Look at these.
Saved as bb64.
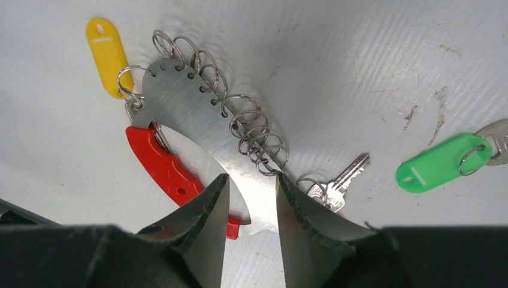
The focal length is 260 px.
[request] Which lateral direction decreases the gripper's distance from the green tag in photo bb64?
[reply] Right.
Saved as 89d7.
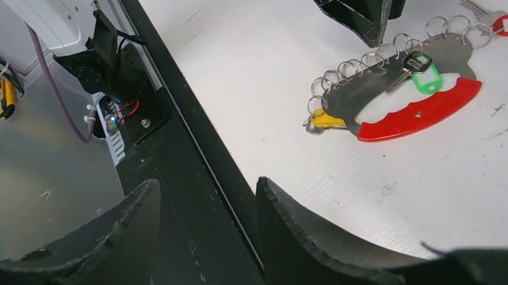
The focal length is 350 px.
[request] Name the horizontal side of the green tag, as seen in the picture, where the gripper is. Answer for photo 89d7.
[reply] Left.
